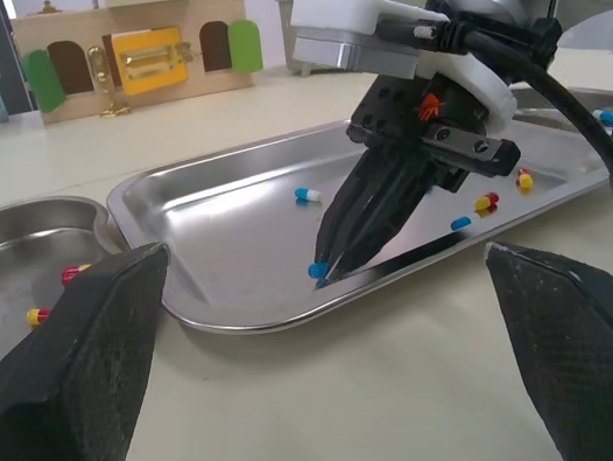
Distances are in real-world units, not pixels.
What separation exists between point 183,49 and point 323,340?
60.1 cm

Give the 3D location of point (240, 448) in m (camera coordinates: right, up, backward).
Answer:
(-0.022, -0.073, -0.155)

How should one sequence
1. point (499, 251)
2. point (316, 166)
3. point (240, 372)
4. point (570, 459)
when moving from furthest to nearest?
point (316, 166), point (240, 372), point (499, 251), point (570, 459)

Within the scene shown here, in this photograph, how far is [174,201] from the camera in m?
0.341

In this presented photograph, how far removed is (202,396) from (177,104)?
58.0cm

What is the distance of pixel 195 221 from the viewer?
1.032 ft

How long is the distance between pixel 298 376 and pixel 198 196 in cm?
20.4

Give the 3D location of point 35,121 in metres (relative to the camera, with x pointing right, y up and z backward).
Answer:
(-0.398, 0.159, -0.655)

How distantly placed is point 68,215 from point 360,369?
228 mm

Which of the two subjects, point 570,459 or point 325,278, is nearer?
point 570,459

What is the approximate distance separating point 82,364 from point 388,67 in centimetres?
13.9

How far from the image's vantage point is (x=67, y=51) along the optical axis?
61.3cm

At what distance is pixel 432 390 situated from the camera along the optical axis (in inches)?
6.75

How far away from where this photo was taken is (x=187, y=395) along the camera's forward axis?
0.581 feet

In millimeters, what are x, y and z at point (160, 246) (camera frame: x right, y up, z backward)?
(-32, -4, -99)

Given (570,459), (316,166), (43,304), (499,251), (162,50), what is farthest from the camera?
(162,50)

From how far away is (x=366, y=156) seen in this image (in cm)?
22.3

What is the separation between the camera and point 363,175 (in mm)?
221

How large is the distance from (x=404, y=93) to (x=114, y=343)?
0.165 metres

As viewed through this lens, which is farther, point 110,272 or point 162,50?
point 162,50

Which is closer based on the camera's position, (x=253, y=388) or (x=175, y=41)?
(x=253, y=388)

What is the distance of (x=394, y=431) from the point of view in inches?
6.18

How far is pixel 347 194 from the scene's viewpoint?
0.732ft
